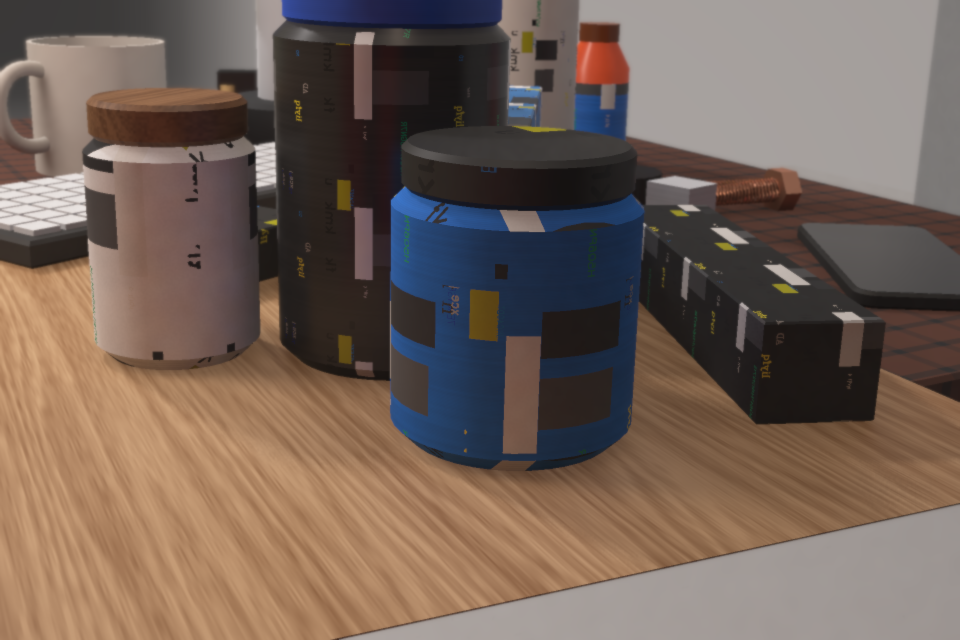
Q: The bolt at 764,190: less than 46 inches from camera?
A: Yes.
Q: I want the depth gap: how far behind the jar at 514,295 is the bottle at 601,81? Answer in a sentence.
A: With the jar at 514,295 set to zero depth, the bottle at 601,81 sits at 21.5 inches.
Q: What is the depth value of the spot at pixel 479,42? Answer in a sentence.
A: The distance between the camera and the spot at pixel 479,42 comes out to 17.7 inches.
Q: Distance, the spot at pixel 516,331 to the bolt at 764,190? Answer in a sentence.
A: distance from the spot at pixel 516,331 to the bolt at 764,190 is roughly 17.9 inches
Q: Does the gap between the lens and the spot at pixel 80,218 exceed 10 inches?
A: Yes.
